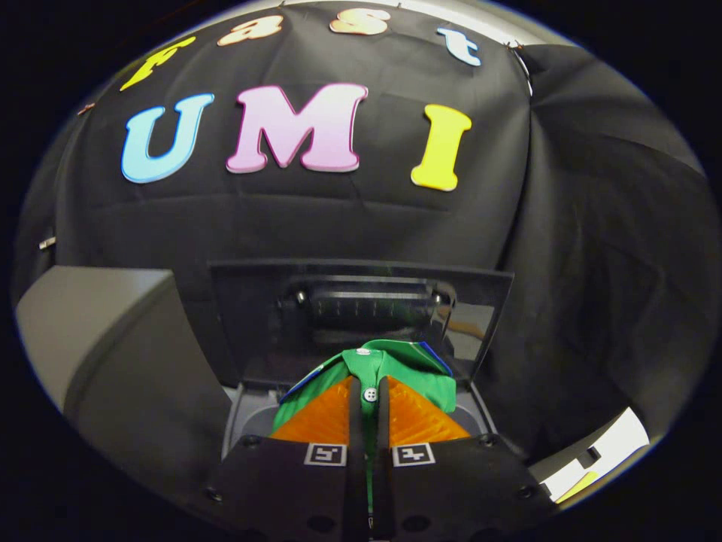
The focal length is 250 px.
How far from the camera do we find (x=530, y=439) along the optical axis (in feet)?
1.812

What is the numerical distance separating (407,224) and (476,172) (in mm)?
299

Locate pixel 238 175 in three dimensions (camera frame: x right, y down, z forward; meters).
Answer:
(-0.320, -0.287, 0.542)

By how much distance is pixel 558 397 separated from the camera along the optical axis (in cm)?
51.9

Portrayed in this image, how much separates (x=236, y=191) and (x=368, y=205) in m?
0.359

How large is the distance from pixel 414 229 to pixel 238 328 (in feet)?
1.873

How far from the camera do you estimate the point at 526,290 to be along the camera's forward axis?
0.700m

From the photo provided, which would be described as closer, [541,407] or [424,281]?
[424,281]

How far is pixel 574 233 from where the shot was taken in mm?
527

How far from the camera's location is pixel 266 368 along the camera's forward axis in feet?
0.956

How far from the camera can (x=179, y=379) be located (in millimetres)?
188

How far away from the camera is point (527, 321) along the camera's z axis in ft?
2.265

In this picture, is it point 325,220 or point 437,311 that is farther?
point 325,220

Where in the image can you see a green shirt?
(405, 363)

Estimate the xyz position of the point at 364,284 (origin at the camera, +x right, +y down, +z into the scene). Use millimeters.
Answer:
(3, 15, 251)

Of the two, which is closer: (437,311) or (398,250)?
(437,311)

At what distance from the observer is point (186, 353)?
0.705ft

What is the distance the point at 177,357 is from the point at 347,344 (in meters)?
0.203
